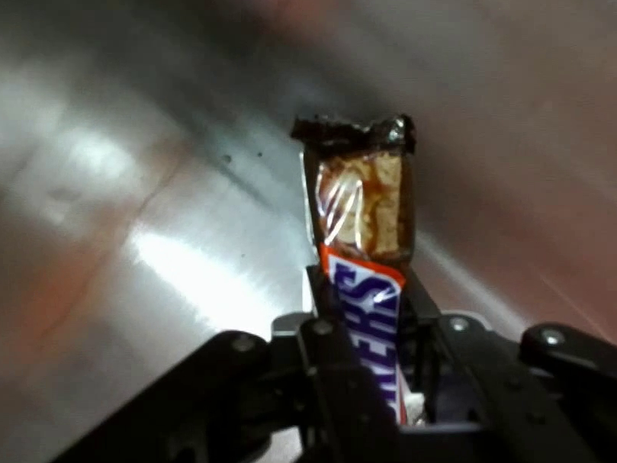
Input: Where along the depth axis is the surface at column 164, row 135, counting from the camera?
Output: Approximately 180 mm.
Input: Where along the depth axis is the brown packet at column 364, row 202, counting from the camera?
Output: Approximately 152 mm.
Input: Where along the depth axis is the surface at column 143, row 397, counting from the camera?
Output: Approximately 101 mm.
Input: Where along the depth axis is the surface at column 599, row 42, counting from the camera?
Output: Approximately 169 mm.
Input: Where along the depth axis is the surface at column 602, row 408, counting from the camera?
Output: Approximately 115 mm.
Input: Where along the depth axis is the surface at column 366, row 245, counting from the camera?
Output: Approximately 152 mm.
